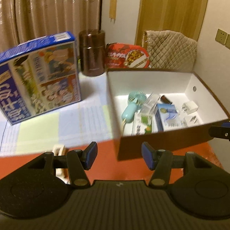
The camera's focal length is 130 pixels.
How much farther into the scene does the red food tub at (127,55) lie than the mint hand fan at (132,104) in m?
around 0.143 metres
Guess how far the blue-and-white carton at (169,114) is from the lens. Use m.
around 0.374 metres
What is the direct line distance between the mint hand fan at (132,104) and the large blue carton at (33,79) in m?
around 0.302 metres
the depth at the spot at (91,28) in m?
around 1.190 metres
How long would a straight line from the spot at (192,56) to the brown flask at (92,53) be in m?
around 0.649 metres
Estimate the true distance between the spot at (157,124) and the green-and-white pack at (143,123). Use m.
around 0.055 metres
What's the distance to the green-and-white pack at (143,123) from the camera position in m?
around 0.359 metres
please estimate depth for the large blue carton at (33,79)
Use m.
around 0.302 metres
